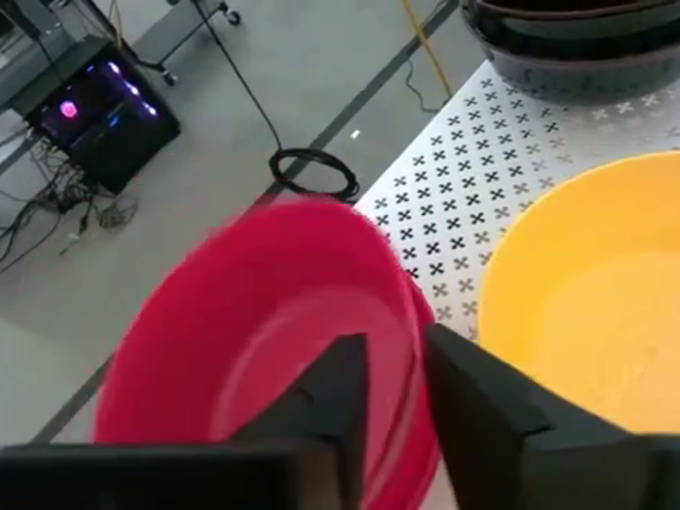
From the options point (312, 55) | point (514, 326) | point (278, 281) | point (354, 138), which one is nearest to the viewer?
point (514, 326)

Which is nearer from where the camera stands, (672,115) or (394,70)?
(672,115)

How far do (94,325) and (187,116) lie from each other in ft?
3.513

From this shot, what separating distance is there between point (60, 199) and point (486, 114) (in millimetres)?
2441

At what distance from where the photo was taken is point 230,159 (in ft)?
6.284

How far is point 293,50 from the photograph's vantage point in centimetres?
214.7

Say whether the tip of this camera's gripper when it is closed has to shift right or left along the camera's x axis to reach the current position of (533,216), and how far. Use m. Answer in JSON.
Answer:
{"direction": "right", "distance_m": 0.054}

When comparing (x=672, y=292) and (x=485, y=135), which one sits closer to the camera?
(x=672, y=292)

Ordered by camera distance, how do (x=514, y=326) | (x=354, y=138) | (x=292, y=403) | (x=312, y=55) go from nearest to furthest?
(x=292, y=403) → (x=514, y=326) → (x=354, y=138) → (x=312, y=55)

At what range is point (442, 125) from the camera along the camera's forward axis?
25.2 centimetres

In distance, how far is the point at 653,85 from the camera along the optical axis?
188mm

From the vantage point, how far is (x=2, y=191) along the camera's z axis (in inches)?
96.94

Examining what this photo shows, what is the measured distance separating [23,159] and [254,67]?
133.2 cm

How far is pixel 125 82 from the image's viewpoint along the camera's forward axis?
75.13 inches

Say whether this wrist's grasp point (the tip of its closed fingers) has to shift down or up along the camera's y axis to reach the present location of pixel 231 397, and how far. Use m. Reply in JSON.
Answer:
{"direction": "down", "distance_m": 0.040}

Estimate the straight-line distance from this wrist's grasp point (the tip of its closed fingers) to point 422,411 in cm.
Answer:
3.4

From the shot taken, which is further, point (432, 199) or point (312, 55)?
point (312, 55)

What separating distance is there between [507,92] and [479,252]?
3.97 inches

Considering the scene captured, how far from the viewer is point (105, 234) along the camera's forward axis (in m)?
1.965

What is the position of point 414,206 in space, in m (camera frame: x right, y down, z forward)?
(0.038, -0.025, 0.233)

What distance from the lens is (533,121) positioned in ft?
0.767

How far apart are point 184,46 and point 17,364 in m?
1.868

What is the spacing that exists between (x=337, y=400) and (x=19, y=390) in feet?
6.707

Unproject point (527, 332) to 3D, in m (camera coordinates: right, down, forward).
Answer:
(0.068, 0.028, 0.164)

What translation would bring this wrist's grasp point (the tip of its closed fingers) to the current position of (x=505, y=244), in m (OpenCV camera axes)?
(0.043, -0.024, 0.041)

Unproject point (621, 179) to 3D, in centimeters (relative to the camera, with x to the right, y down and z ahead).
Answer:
(9.8, -2.6, 15.7)

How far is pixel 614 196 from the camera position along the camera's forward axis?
160 mm
